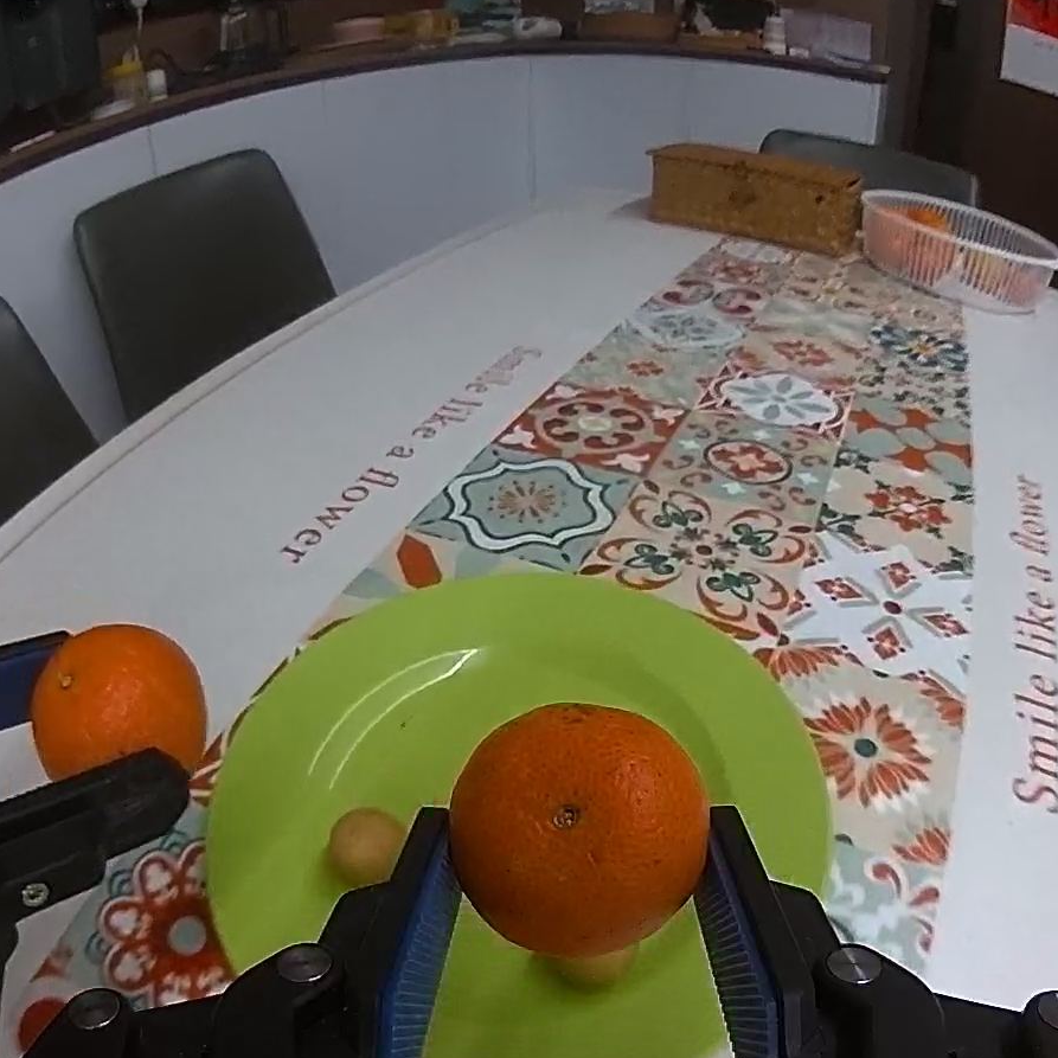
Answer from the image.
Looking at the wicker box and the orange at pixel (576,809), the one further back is the wicker box.
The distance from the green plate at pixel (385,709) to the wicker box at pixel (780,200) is 766 millimeters.
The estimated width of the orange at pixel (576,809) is 39 millimeters.
